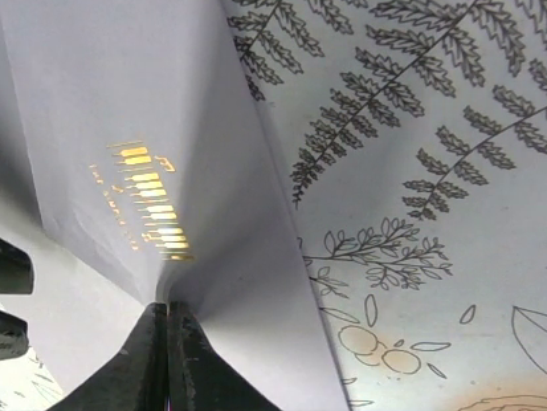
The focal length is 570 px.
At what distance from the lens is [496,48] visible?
9.0cm

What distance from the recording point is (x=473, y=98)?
0.312 feet

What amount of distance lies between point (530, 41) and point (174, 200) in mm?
71

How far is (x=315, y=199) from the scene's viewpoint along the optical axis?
115 mm

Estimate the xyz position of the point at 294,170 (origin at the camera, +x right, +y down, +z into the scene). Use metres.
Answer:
(0.004, -0.007, 0.113)

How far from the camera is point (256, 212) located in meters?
0.120

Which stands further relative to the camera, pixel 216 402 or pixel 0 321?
pixel 0 321

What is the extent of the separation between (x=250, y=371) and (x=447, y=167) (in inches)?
3.11

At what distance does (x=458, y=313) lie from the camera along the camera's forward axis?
0.121 metres

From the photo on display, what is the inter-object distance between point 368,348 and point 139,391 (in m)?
0.067

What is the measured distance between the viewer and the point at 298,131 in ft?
0.352

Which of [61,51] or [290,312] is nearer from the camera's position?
[61,51]

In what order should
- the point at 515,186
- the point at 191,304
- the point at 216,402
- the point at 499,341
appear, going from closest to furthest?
the point at 216,402 < the point at 515,186 < the point at 499,341 < the point at 191,304

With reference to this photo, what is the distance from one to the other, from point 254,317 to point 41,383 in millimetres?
115

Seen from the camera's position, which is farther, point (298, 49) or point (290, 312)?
point (290, 312)

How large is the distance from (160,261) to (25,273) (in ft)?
0.113

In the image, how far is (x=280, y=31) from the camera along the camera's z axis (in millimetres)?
97

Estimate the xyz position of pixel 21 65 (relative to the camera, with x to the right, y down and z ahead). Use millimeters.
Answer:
(-53, -30, 116)

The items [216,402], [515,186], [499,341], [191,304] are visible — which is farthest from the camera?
[191,304]

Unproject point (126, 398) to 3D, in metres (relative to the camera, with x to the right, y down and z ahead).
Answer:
(-0.021, 0.028, 0.080)

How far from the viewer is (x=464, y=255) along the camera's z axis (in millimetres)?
112

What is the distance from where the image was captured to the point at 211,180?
11.8cm

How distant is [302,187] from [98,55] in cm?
4.7
